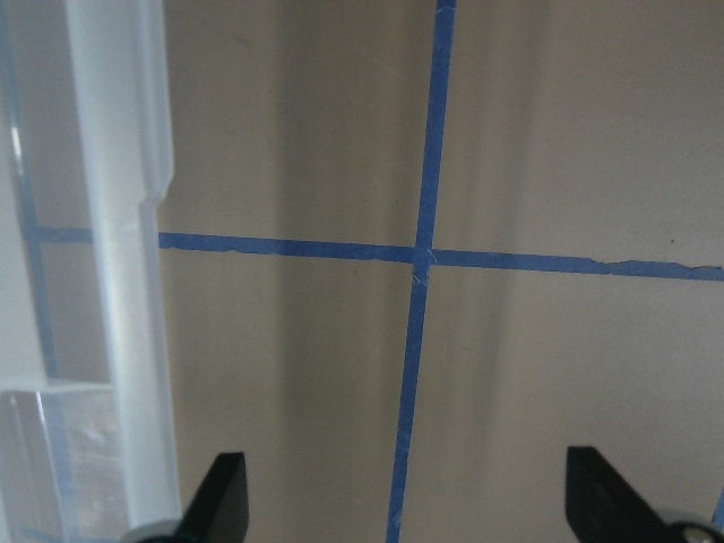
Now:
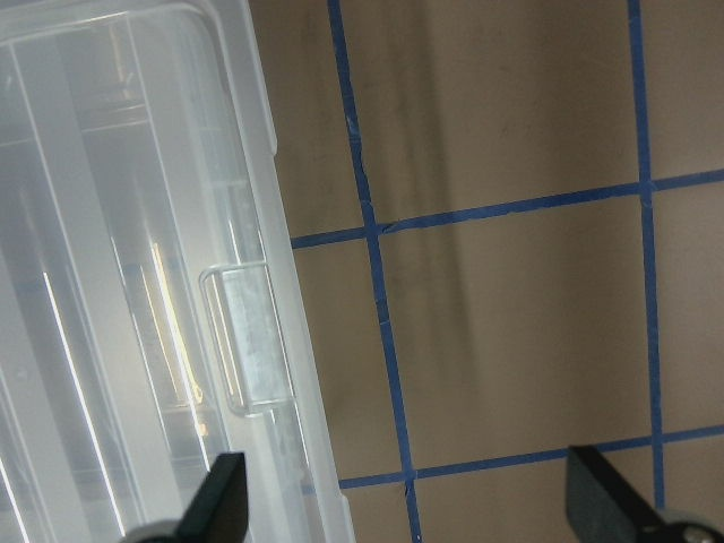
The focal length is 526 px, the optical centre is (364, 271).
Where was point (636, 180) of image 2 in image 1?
[411, 244]
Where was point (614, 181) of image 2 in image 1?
[381, 239]
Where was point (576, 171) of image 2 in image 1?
[329, 214]
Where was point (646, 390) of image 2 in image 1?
[385, 502]
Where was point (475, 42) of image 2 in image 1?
out of view
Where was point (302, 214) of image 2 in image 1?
out of view
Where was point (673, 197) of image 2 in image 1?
[458, 277]
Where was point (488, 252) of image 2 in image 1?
[195, 297]
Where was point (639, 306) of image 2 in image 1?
[391, 403]
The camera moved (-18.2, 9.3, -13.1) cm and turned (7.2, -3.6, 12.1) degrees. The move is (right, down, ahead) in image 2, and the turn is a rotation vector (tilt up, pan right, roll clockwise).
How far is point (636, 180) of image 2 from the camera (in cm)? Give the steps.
Same point in image 1: (411, 244)
Lens distortion: small
Corrected for the turn = (411, 244) rotated by (-7.2, 3.6, -12.1) degrees = (445, 297)
Disparity in x = 445 − 636 = -191 px
Pixels from centre = 445 − 364 = 81 px
Depth = (focal length × move right − pixels from centre × move ahead) ÷ disparity = (526 × (-18.2) − 81 × (-13.1)) ÷ (-191) = (-9573.2 − (-1061.1)) ÷ (-191) = -8512.1 ÷ (-191) = 44.6 cm
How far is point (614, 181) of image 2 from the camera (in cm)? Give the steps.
Same point in image 1: (381, 239)
Lens distortion: small
Corrected for the turn = (381, 239) rotated by (-7.2, 3.6, -12.1) degrees = (414, 298)
Disparity in x = 414 − 614 = -200 px
Pixels from centre = 414 − 364 = 50 px
Depth = (focal length × move right − pixels from centre × move ahead) ÷ disparity = (526 × (-18.2) − 50 × (-13.1)) ÷ (-200) = (-9573.2 − (-655)) ÷ (-200) = -8918.2 ÷ (-200) = 44.6 cm
